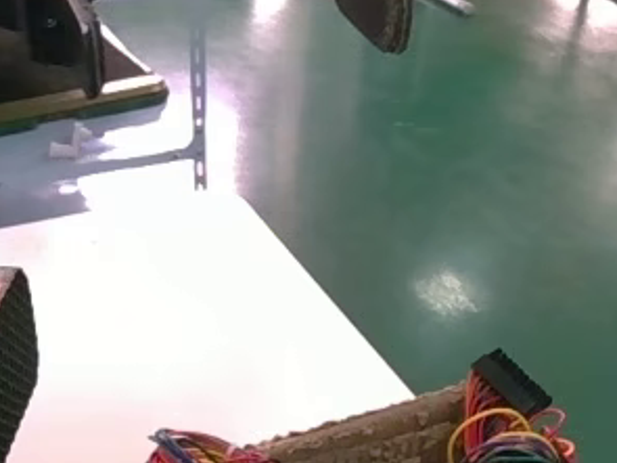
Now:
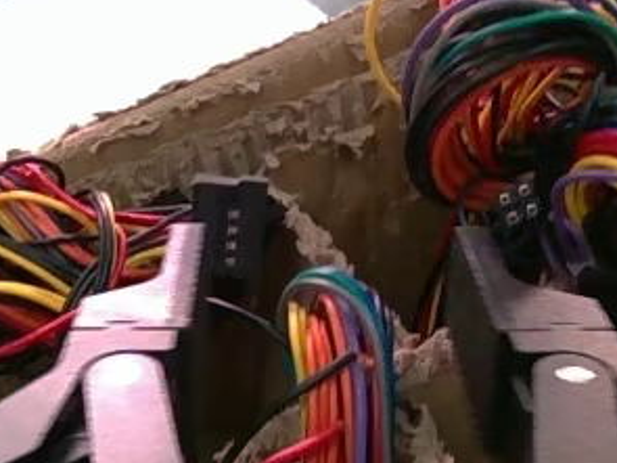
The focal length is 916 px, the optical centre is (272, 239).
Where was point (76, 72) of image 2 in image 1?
[131, 298]
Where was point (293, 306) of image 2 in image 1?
out of view
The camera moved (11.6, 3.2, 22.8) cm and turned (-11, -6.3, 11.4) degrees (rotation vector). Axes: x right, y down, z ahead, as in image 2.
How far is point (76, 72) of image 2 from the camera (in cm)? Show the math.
In image 1: (131, 298)
Lens distortion: small
Without the rotation = (131, 298) rotated by (11, 6.3, -11.4) degrees = (229, 139)
Disparity in x = 229 - 76 = 153 px
Pixels from centre = 229 - 272 = -43 px
Depth = (focal length · move right - pixels from centre · move ahead) / disparity = (916 · 11.6 - (-43) · 22.8) / 153 = (10625.6 - (-980.4)) / 153 = 11606 / 153 = 75.9 cm
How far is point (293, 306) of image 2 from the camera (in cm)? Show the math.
In image 1: out of view, so can't triangulate
Depth by eye ≈ 16.1 cm
